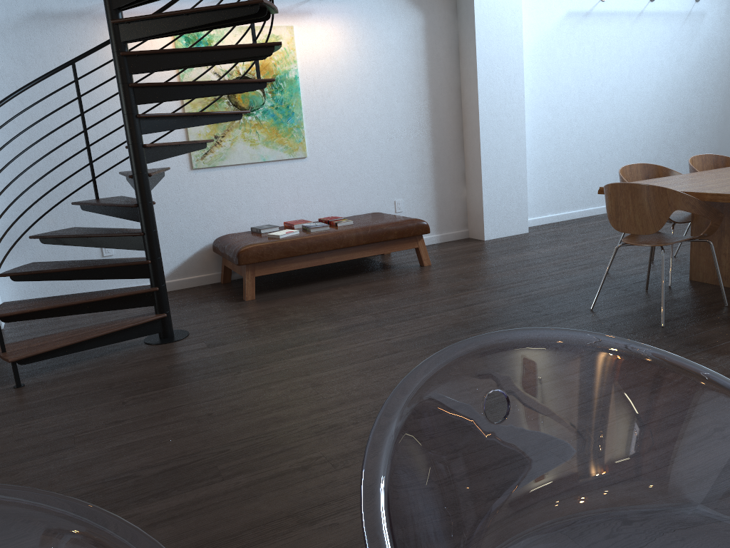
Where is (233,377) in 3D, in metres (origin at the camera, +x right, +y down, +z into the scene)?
(-0.73, 0.57, 3.50)

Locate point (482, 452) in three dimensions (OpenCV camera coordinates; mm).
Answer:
(133, 202, 715)

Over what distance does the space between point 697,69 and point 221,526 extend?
854 cm

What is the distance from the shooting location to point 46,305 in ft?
13.0

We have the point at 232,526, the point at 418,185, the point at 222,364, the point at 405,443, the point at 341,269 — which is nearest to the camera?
the point at 405,443

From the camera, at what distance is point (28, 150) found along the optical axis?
508cm

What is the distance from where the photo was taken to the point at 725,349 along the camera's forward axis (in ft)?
10.8

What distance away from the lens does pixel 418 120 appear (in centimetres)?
658

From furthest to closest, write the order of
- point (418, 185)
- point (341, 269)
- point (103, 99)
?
point (418, 185) → point (341, 269) → point (103, 99)

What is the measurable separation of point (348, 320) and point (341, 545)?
2.44m

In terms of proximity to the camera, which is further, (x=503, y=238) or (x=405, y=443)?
(x=503, y=238)

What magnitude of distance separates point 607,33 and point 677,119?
164 centimetres

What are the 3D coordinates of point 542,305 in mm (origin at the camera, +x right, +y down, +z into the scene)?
(1208, 216, 4313)

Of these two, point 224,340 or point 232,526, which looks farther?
point 224,340

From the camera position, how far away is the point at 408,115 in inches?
257

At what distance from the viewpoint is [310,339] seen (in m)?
4.03

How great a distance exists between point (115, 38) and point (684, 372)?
3.97 metres

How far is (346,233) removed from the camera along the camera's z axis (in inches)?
214

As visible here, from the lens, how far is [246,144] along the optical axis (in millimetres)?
5826

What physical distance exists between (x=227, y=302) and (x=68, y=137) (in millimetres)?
1889

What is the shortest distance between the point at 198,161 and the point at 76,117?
1.17 meters

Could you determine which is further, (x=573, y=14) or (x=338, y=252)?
(x=573, y=14)

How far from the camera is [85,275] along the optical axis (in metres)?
4.20
